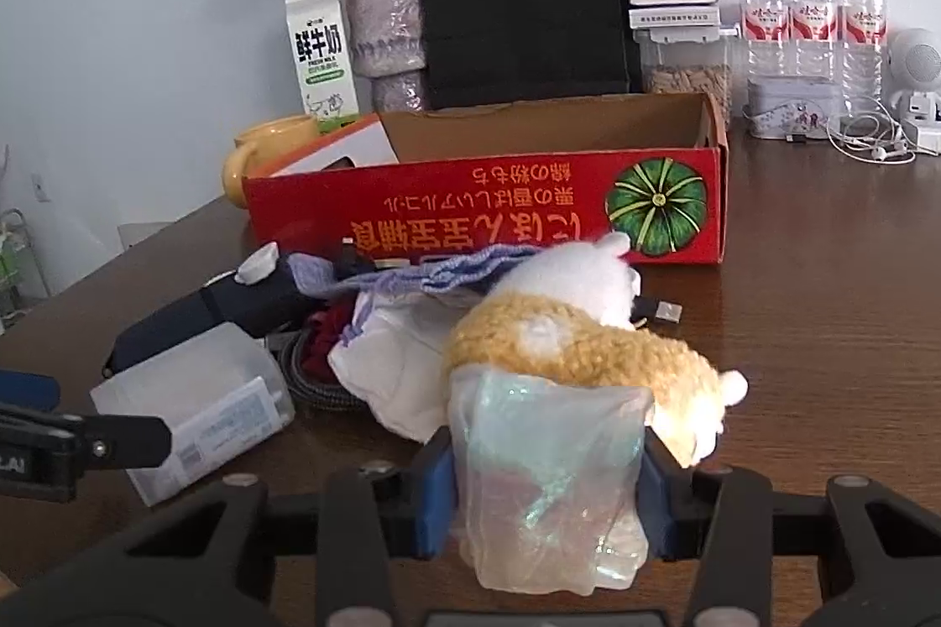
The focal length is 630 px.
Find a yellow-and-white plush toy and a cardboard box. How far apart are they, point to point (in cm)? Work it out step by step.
Yellow-and-white plush toy: at (556, 318), depth ≈ 22.3 cm
Cardboard box: at (635, 163), depth ≈ 34.6 cm
Gap across the image ≈ 9.5 cm
Depth gap = 34.6 − 22.3 = 12.3 cm
Straight-line distance = √(gap across the image² + depth gap²) = √(9.5² + 12.3²) = 15.5 cm
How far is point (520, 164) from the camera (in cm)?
36.0
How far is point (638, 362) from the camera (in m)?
0.200
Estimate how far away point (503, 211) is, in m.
0.377
